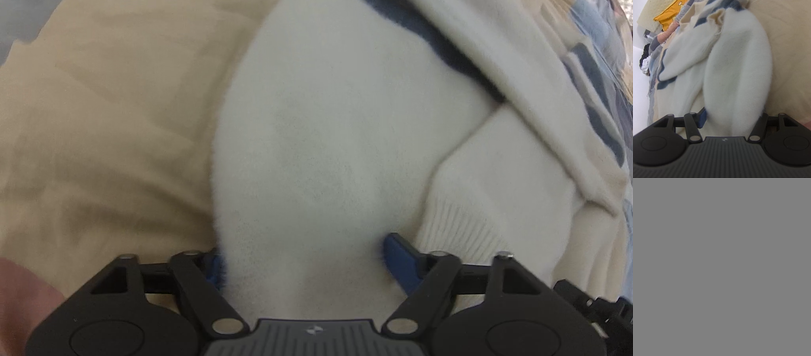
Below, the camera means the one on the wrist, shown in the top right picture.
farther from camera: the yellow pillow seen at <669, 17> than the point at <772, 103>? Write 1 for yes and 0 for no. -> 1
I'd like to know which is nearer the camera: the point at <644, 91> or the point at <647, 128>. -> Between the point at <644, 91> and the point at <647, 128>, the one closer to the camera is the point at <647, 128>.
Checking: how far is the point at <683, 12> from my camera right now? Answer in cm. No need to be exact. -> The photo places the point at <683, 12> at a depth of 59 centimetres.
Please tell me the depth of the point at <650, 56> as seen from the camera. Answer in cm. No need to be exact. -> The distance between the camera and the point at <650, 56> comes out to 80 centimetres.
